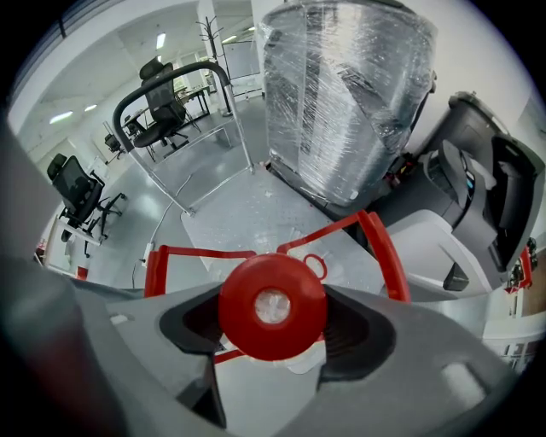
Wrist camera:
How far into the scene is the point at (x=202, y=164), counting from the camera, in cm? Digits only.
57.6
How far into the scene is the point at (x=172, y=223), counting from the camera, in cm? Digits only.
91.7
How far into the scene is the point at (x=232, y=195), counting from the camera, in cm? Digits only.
75.6
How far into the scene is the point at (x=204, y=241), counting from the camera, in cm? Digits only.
63.1
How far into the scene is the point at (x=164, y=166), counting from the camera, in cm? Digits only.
43.9
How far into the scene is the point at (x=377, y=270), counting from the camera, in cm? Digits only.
50.6
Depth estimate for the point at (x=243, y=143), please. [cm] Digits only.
64.8
